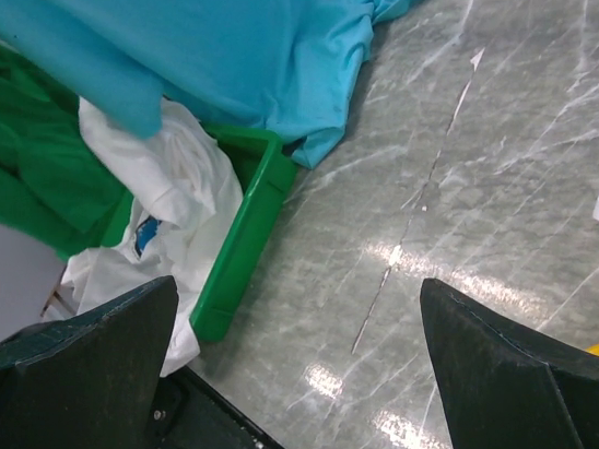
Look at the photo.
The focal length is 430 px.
What's the distance from my viewpoint to point (x=247, y=397)? Answer: Roughly 0.436 meters from the viewpoint.
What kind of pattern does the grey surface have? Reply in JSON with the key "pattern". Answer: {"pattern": "marble-like veins"}
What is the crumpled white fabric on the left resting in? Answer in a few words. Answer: A green bin
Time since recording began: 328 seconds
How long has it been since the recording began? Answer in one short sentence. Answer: It has been 328 seconds since the recording began.
Point (x=357, y=390) or point (x=223, y=222): which one is nearer the camera? Answer: That's point (x=357, y=390).
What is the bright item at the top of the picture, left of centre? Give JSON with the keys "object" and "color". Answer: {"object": "cloth", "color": "blue"}
Looking at this photo, is point (x=537, y=203) farther from the camera than the t-shirt at (x=19, y=161)? Write 1 for yes and 0 for no. Answer: 0
